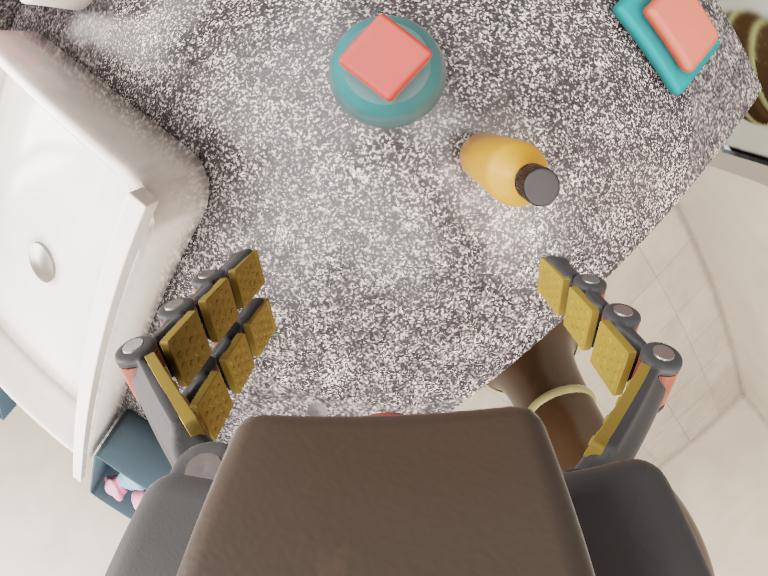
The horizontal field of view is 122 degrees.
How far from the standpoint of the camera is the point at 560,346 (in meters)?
1.06

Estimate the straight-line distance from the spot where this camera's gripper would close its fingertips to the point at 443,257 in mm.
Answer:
241

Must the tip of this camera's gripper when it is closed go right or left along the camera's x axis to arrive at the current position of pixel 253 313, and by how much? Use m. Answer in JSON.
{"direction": "left", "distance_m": 0.069}

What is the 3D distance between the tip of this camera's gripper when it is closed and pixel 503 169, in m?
0.13

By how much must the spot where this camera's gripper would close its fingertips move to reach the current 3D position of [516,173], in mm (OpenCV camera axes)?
(82, -75, 58)

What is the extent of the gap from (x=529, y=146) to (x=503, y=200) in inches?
1.79

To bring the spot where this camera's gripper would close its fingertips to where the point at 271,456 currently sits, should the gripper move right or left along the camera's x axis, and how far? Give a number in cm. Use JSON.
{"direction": "left", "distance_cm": 1.8}

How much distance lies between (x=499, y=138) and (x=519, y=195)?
59 mm

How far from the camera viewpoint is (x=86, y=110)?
0.24 meters

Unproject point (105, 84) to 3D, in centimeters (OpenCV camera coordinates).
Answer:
(-33.7, -24.6, 29.6)

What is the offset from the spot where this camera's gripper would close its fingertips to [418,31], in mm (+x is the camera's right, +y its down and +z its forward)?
(20, -204, 72)

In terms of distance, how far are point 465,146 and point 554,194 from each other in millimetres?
145

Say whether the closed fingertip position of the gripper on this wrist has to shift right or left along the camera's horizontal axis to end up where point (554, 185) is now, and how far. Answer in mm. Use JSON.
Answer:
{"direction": "right", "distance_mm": 99}

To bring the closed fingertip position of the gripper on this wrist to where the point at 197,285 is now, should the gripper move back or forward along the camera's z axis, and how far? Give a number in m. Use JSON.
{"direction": "back", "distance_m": 0.038}

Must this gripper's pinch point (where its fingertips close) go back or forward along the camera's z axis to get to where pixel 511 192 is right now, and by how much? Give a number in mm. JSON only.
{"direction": "forward", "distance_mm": 71}

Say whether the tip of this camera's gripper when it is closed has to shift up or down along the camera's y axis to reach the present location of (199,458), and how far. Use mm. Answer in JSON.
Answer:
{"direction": "down", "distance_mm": 34}

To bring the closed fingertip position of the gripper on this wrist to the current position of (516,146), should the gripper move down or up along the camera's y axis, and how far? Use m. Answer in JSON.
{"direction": "up", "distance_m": 0.098}

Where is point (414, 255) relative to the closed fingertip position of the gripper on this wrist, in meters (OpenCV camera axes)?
(0.026, -0.033, 0.232)

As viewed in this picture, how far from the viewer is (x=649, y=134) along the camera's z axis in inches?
12.54

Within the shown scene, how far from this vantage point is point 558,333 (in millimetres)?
1103
